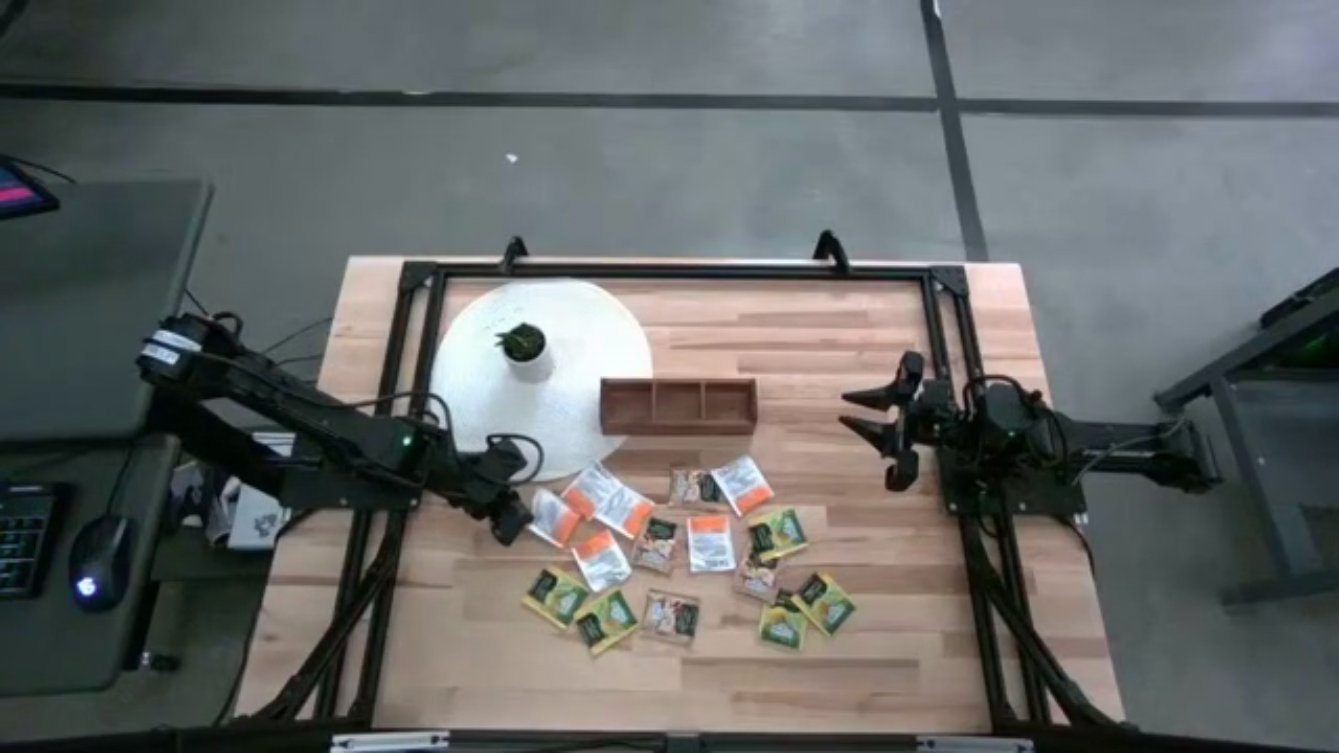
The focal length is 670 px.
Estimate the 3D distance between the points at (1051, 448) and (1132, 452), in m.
0.11
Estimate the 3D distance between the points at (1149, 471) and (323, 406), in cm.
107.6
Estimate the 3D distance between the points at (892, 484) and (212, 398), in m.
0.80
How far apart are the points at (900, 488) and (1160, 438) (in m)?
0.34
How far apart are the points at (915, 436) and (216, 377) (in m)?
0.84
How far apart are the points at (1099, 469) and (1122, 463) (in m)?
0.03
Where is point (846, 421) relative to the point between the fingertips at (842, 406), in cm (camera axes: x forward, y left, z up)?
-1.1, -0.3, -1.9
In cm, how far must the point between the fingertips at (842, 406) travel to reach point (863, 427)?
4.0
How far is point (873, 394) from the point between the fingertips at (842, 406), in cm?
4.5
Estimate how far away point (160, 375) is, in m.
0.70
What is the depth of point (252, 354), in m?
0.73
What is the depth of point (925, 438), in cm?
86.5
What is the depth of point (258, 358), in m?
0.72
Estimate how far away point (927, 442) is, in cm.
86.9
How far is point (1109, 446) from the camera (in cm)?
84.9
